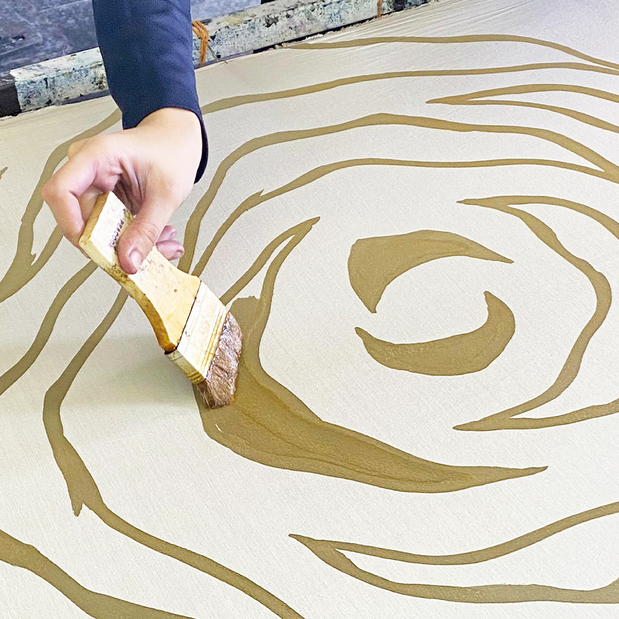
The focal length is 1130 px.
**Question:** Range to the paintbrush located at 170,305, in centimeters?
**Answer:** About 83.9 centimeters.

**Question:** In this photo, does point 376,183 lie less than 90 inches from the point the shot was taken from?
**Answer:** yes

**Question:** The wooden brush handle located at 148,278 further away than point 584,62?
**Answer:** no

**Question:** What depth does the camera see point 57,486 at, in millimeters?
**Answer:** 855 millimeters.

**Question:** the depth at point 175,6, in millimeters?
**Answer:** About 882 millimeters.

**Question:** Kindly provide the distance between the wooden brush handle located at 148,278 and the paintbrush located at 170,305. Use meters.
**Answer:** 0.031 meters

